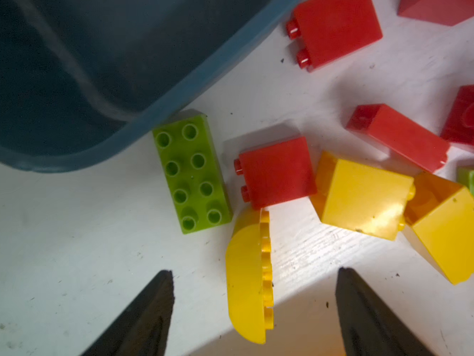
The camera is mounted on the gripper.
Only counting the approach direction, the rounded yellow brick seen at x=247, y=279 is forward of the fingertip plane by 0.018 m.
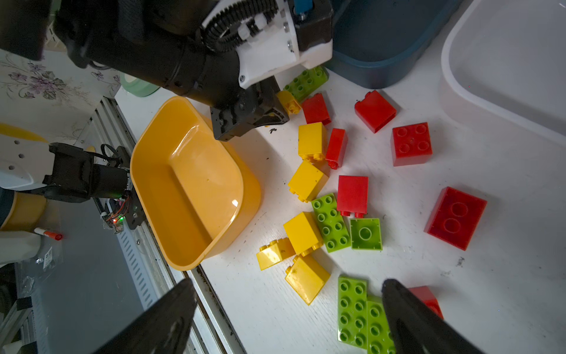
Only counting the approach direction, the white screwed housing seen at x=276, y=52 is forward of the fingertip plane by 0.136 m.
